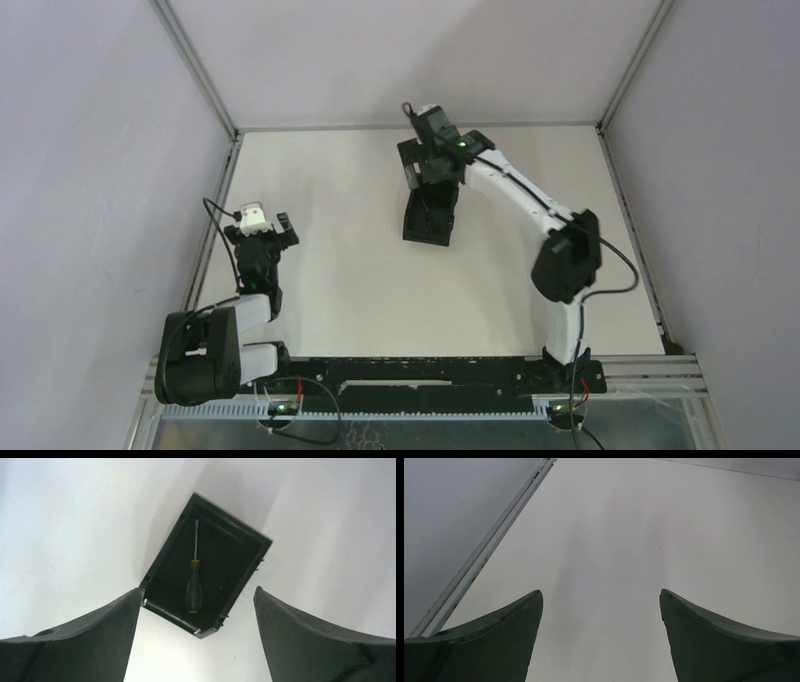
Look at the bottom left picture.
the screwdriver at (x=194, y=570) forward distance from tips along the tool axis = 12 centimetres
